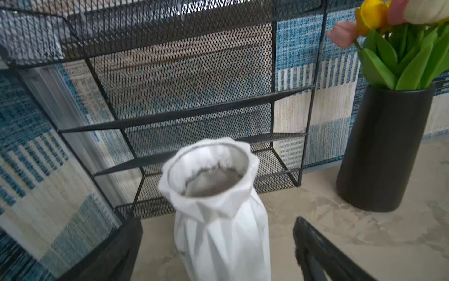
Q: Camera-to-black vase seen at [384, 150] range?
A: 0.248m.
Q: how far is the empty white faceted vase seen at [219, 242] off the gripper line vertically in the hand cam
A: Down by 0.010m.
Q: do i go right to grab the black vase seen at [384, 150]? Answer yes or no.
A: Yes.
